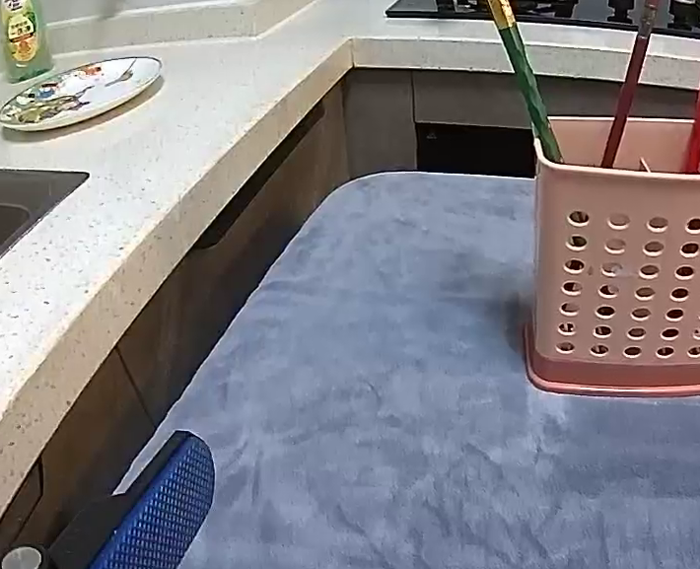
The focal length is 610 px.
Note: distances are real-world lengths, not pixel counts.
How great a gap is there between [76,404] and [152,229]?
0.126m

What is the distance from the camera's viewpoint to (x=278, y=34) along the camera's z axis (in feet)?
2.494

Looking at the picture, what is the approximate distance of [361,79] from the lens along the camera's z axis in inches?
29.82

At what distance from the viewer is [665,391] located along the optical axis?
312 millimetres

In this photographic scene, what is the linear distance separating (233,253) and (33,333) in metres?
0.236

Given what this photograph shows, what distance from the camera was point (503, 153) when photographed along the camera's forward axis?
0.774 meters

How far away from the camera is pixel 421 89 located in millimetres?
747

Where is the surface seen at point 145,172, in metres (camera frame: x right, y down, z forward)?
(-0.167, -0.087, 0.465)

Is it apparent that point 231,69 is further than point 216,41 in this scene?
No

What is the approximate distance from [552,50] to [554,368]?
0.478m

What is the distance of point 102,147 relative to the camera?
1.701ft

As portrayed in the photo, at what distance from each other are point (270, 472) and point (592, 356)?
0.187 m

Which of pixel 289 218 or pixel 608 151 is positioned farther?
pixel 289 218

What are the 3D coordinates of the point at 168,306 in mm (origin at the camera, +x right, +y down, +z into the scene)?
(-139, 17, 449)

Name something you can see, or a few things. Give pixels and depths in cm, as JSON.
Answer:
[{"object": "pink holder", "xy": [680, 273], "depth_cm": 26.9}]

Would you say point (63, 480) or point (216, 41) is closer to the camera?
point (63, 480)

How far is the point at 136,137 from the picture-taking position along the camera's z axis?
0.525 metres

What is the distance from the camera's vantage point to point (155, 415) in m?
0.442
